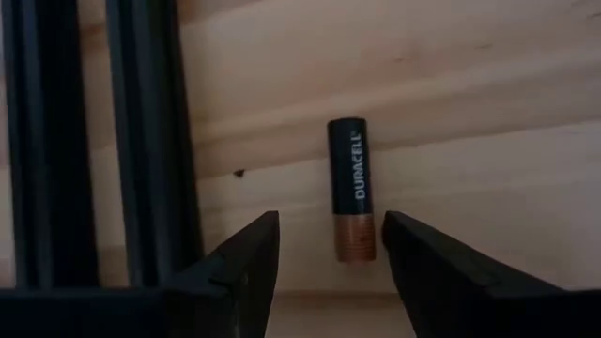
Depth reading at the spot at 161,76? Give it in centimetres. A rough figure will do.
12 centimetres.
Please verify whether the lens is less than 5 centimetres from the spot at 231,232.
Nope.
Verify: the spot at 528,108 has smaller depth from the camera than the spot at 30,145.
Yep.
